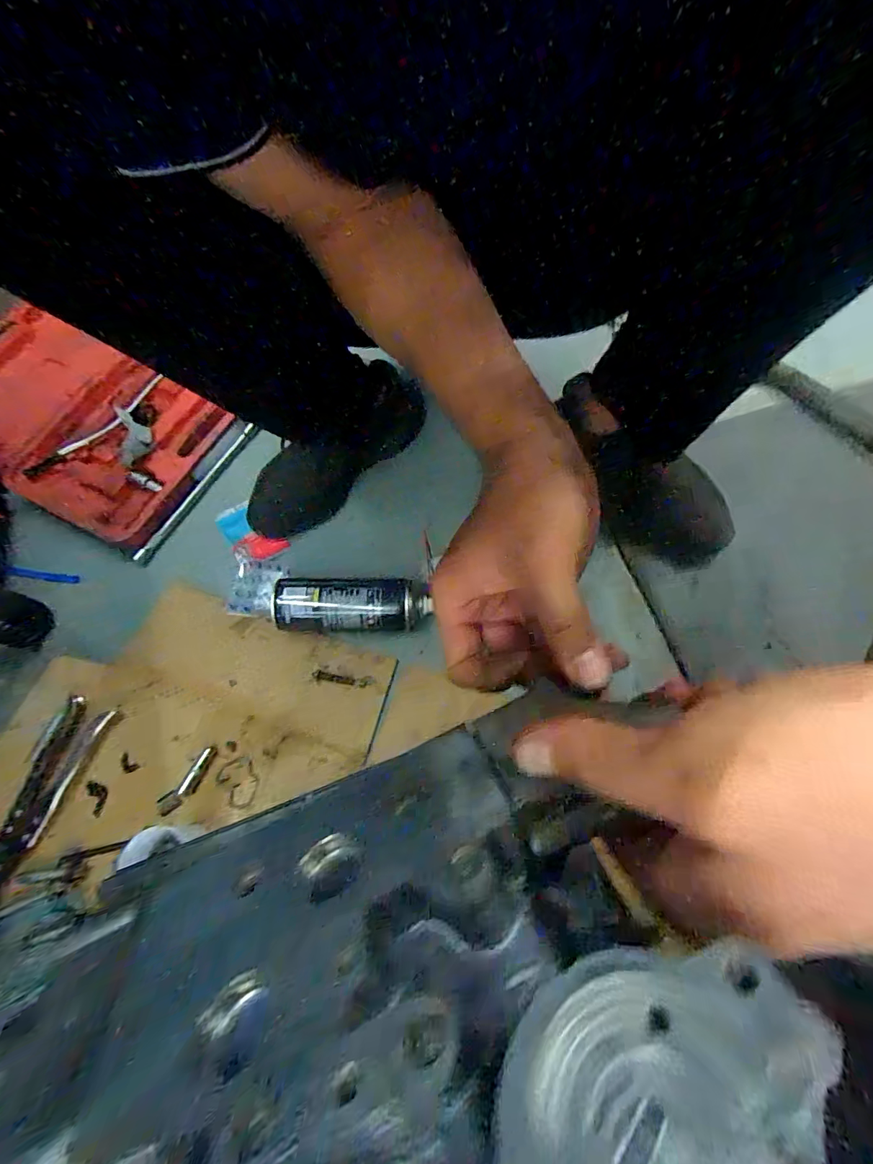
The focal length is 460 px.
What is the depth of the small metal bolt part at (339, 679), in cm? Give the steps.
Edges: (311, 675), (373, 683)
Actual size ≈ 7.3 cm
Size in the image = √((373 - 311)² + (683 - 675)²) = 63 px
Distance = focal length × actual size / size in the image = 460 × 7.3 / 63 = 53.3 cm
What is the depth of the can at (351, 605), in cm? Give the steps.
Edges: (270, 604), (431, 606)
Actual size ≈ 19.2 cm
Size in the image = √((431 - 270)² + (606 - 604)²) = 161 px
Distance = focal length × actual size / size in the image = 460 × 19.2 / 161 = 54.9 cm
